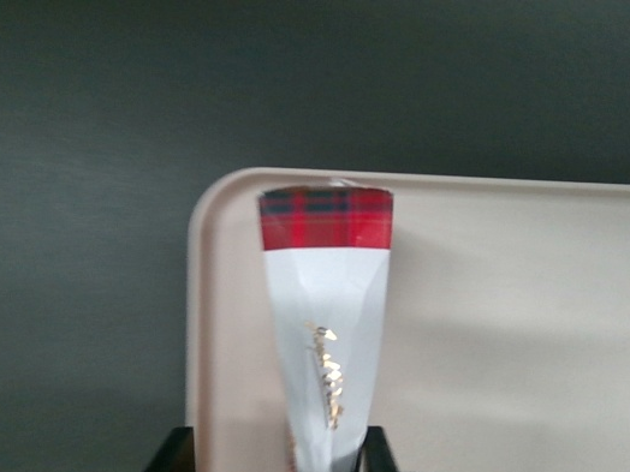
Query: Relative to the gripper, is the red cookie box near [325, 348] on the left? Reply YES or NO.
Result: NO.
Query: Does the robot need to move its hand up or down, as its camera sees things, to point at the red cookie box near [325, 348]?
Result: Up.
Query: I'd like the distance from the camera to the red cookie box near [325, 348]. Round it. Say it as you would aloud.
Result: Thirteen centimetres.
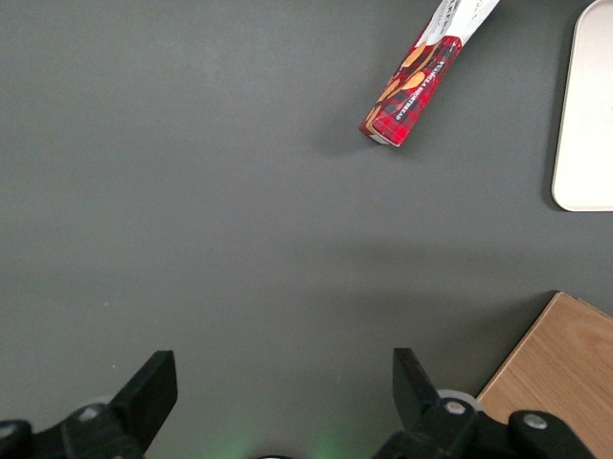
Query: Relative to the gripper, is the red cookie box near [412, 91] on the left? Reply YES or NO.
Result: NO.
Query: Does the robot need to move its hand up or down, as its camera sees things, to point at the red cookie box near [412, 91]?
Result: Up.
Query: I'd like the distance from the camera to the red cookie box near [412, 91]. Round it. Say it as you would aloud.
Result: Thirty-nine centimetres.
